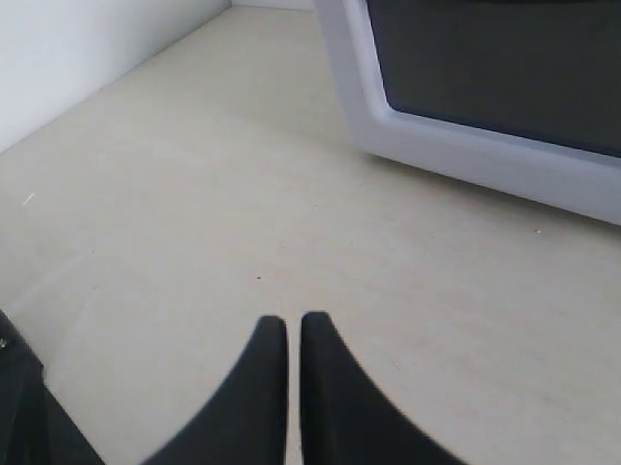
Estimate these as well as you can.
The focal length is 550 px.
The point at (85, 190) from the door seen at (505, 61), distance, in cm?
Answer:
Around 53.6 centimetres.
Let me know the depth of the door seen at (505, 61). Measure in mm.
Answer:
Around 415 millimetres.
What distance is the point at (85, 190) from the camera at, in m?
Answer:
Around 0.712 metres.
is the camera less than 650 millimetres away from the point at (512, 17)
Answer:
Yes.
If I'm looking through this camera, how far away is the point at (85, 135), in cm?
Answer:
Around 83.1 centimetres.
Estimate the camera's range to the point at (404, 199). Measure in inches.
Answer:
Around 21.5 inches.
